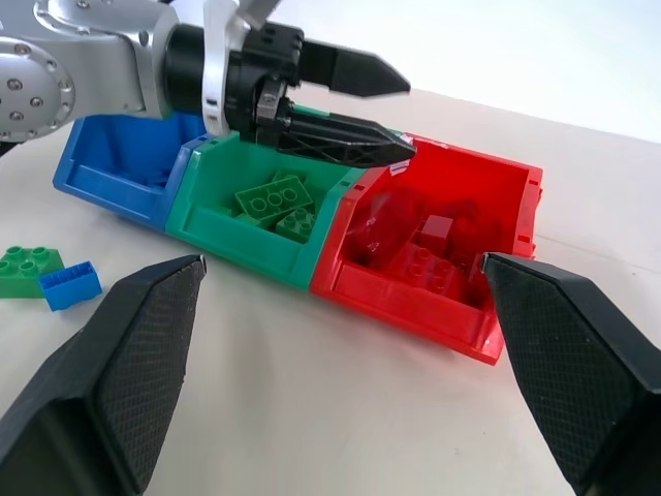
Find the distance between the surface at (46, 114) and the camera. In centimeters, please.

roughly 19.6 centimeters

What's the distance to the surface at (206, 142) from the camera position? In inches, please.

roughly 12.2 inches

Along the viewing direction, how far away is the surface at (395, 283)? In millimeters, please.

roughly 264 millimeters

